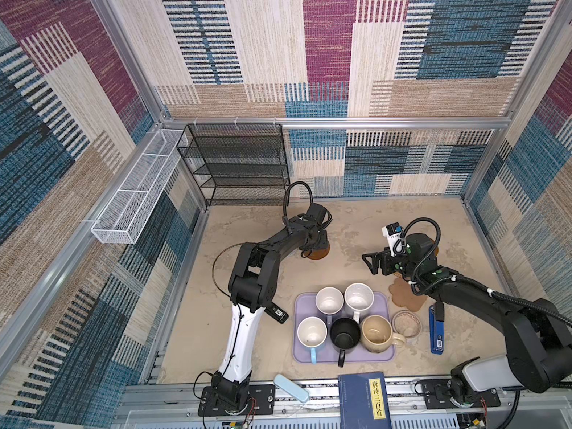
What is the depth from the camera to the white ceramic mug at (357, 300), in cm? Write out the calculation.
Real span ≈ 11.3 cm
Edge pixels: (349, 316), (365, 283)
Span in the image = √((365 − 349)² + (316 − 283)²) = 37 px
Focal length ≈ 280 px
Depth = focal length × real span ÷ span in the image = 280 × 11.3 ÷ 37 = 85.5 cm
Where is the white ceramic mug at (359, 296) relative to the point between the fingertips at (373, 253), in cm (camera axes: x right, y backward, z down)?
-4.4, -1.9, 14.6
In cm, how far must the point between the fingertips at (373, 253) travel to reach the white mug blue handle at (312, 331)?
31.3
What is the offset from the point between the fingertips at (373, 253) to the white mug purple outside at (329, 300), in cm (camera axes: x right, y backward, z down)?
-14.4, -0.2, 15.5
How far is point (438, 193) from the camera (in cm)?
126.0
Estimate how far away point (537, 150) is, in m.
0.847
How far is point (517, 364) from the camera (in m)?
0.465
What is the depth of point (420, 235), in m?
0.724
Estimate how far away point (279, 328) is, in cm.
87.6
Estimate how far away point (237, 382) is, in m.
0.643
